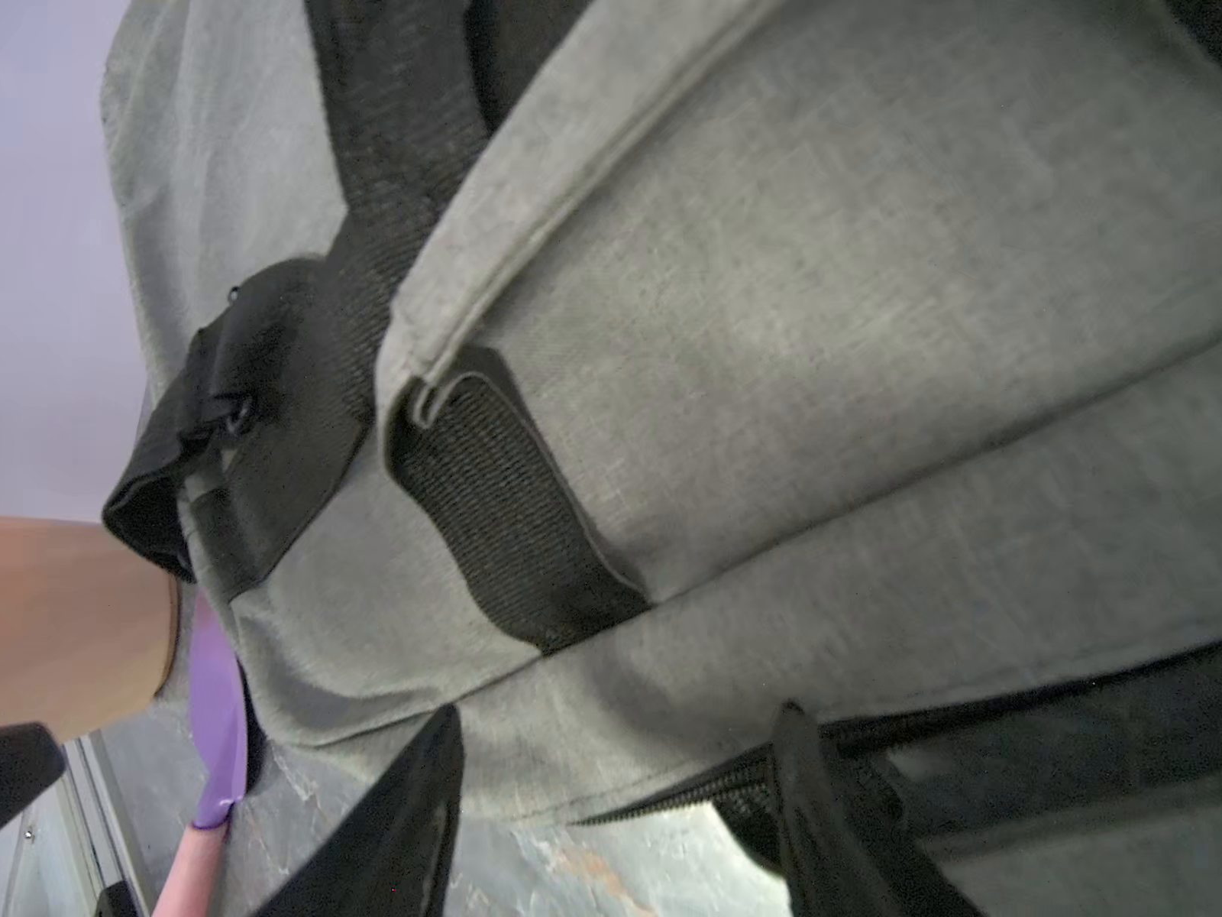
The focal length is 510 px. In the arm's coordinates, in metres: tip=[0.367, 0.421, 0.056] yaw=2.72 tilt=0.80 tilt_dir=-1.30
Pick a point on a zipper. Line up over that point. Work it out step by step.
Zipper: at (669, 801)
Going straight down, the gripper lands at: (631, 732)
Error right in the image ≈ 0.005 m
Error up in the image ≈ -0.013 m
Image right, in the arm's axes = (cos(yaw), sin(yaw)) = (cos(2.72), sin(2.72)) = (-0.912, 0.409)
Image up, in the arm's axes = (-sin(yaw), cos(yaw)) = (-0.409, -0.912)
Move = error right × image right + error up × image up = 0.005 × (-0.912, 0.409) + (-0.013) × (-0.409, -0.912) = (0.001, 0.014) m
New position = tip + move = (0.367, 0.421) + (0.001, 0.014) = (0.368, 0.435) m
Length of the move = √(0.001² + 0.014²) = 0.014 m
Already lined up (within 0.02 m)? 0.014 < 0.02, so yes
